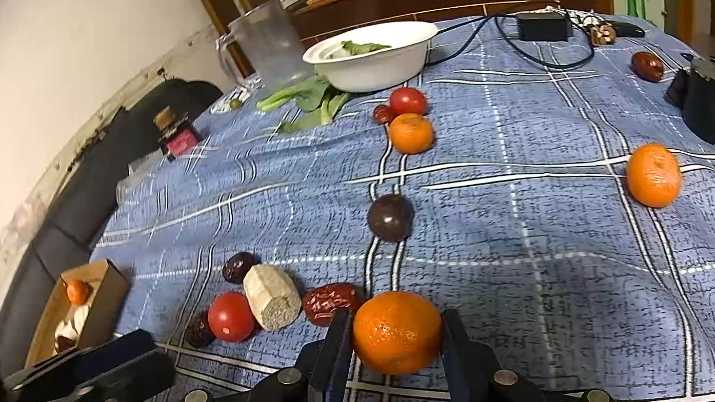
Subtracting the camera distance of the dark plum from that of the orange mandarin at 396,332, is the result positive or negative? negative
For which would a laser rangefinder at the camera measure a longer light flight time: the orange mandarin at 396,332 or the tomato at 406,101? the tomato
